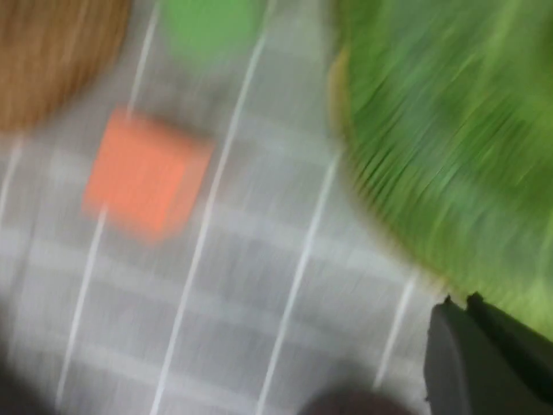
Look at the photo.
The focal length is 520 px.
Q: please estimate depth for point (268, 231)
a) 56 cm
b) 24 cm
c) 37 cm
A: b
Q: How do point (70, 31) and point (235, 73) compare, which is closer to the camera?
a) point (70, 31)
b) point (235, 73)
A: a
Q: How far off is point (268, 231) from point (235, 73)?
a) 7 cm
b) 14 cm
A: a
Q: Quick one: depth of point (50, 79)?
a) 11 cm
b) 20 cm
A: b
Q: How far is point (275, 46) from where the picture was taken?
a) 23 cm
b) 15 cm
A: a
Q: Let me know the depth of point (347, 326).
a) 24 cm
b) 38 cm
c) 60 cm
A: a
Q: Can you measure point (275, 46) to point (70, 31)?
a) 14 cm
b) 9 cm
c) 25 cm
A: b
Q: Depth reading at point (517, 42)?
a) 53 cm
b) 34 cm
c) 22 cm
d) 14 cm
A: c
